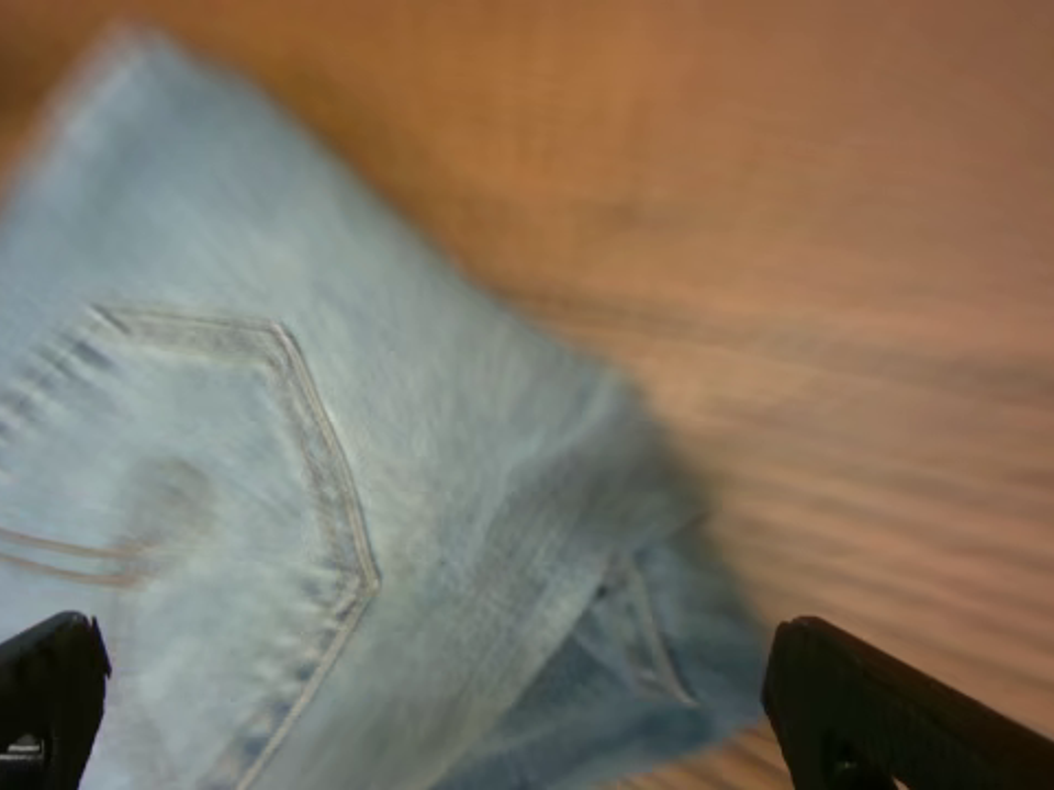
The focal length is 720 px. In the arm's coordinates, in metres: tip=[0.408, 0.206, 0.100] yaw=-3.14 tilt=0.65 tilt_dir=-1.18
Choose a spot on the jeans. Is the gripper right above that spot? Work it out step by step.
Jeans: pixel (225, 437)
Where the gripper would land: (523, 594)
Offset right in the picture ~ -0.073 m
Offset up in the picture ~ 0.036 m
Picture right, in the arm's axes = (cos(yaw), sin(yaw)) = (cos(-3.14), sin(-3.14)) = (-1.000, -0.002)
Picture up, in the arm's axes = (-sin(yaw), cos(yaw)) = (0.002, -1.000)
Move = offset right * picture right + offset up * picture up = -0.073 * (-1.000, -0.002) + 0.036 * (0.002, -1.000) = (0.073, -0.036) m
New position = tip + move = (0.408, 0.206) + (0.073, -0.036) = (0.481, 0.170) m
Distance to move = sqrt(0.073**2 + (-0.036)**2) = 0.081 m
Lined up (within 0.02 m)? 0.081 >= 0.02, so no
